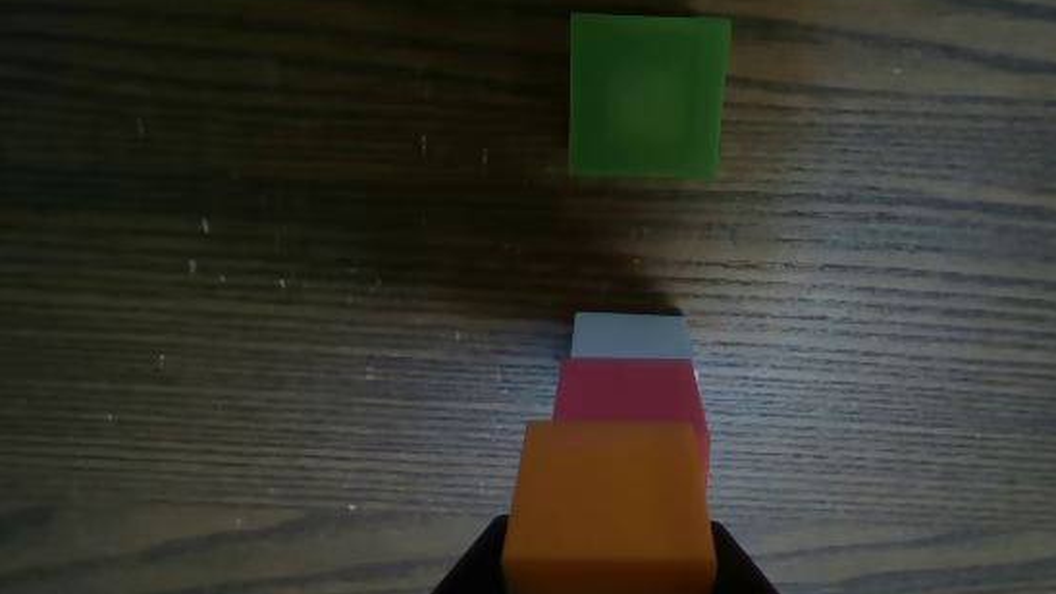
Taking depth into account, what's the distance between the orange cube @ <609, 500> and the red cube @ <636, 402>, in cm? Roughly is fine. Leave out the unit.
3

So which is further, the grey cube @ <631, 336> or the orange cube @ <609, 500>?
grey cube

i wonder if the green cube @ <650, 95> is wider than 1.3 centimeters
Yes.

